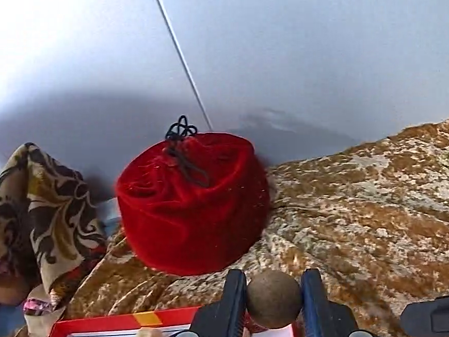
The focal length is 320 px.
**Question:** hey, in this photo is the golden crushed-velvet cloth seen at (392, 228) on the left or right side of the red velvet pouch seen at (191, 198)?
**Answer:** Right.

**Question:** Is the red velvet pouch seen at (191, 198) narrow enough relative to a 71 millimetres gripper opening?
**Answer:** No.

